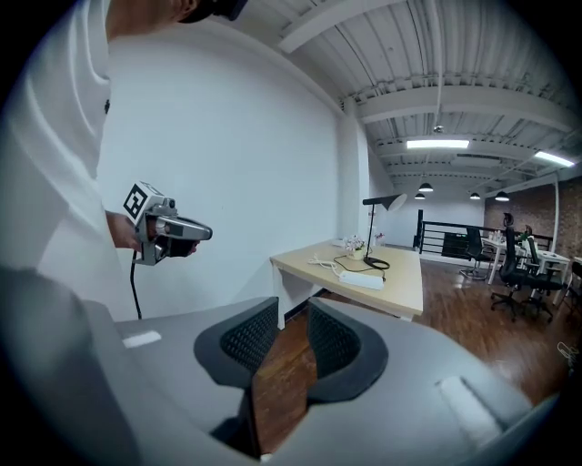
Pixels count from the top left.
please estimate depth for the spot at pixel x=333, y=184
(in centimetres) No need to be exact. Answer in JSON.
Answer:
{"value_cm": 165}
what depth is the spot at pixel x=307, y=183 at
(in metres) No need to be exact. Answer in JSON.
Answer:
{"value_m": 1.29}
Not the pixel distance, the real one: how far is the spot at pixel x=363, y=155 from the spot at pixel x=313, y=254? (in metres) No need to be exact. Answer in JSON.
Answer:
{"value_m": 1.74}
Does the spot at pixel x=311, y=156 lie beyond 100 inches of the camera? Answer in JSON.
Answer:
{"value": false}
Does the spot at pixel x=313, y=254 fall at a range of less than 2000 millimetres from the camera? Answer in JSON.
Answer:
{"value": true}
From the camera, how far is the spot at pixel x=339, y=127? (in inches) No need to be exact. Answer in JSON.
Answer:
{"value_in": 68}
